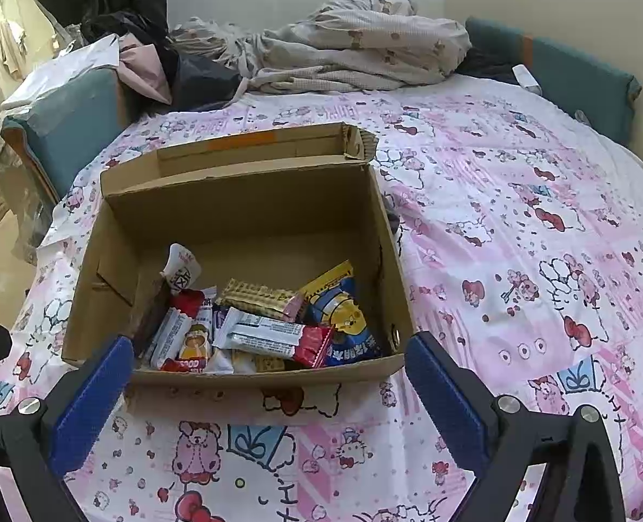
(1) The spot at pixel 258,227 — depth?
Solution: about 36.4 cm
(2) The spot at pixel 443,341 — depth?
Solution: about 30.9 cm
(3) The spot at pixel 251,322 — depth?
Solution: about 29.7 cm
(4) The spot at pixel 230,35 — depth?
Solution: about 107.4 cm
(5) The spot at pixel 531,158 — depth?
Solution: about 56.5 cm
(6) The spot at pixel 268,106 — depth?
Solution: about 84.8 cm
